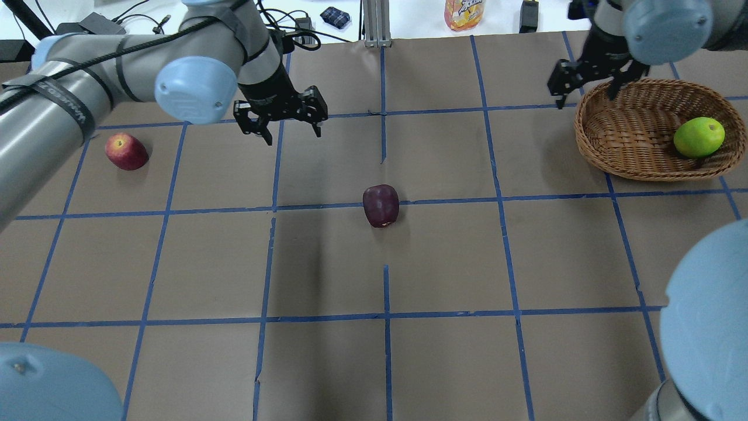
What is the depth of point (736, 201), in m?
0.84
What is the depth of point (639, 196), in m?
0.86
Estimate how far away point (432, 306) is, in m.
0.79
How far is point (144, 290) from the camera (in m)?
0.83
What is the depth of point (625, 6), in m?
0.48
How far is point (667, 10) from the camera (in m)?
0.42
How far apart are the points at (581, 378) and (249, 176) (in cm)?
78.3
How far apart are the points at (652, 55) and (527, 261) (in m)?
0.45
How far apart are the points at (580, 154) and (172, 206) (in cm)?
91.3
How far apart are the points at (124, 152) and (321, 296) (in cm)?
55.1
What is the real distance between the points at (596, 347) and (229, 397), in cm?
67.4
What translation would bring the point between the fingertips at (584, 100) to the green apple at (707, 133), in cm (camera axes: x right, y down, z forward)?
28.6, 4.6, 7.2
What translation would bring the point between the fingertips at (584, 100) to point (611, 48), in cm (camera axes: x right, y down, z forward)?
-3.5, -3.6, -14.8
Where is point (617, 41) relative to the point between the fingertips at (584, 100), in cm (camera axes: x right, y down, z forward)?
-2.8, -4.4, -15.2
